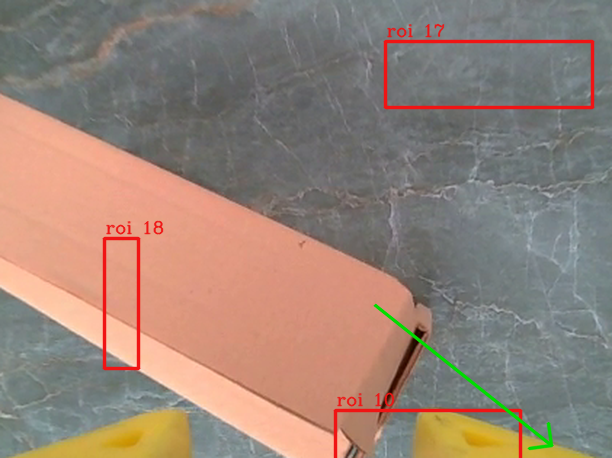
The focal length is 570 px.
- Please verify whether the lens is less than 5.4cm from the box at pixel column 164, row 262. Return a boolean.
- False
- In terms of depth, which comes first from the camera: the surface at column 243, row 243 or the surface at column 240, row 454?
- The surface at column 243, row 243
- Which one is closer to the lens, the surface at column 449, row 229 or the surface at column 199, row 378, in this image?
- The surface at column 199, row 378
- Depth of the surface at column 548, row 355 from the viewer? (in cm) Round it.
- 22cm
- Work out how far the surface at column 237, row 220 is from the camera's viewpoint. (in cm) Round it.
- 13cm
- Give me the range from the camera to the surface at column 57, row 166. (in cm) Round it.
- 14cm
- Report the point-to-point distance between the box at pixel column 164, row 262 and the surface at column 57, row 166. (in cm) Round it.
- 4cm
